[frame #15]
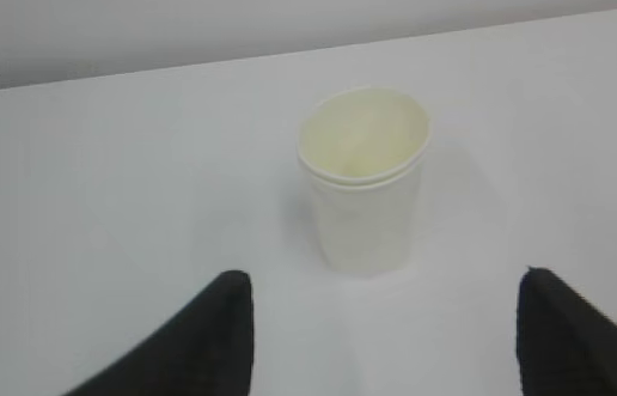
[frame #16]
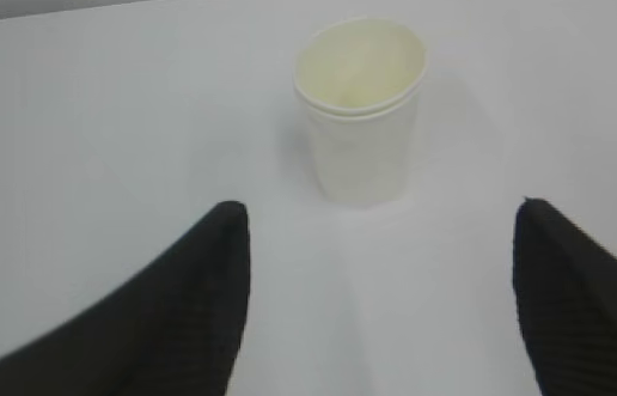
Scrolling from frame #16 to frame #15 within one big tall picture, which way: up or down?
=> up
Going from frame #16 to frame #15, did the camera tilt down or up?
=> up
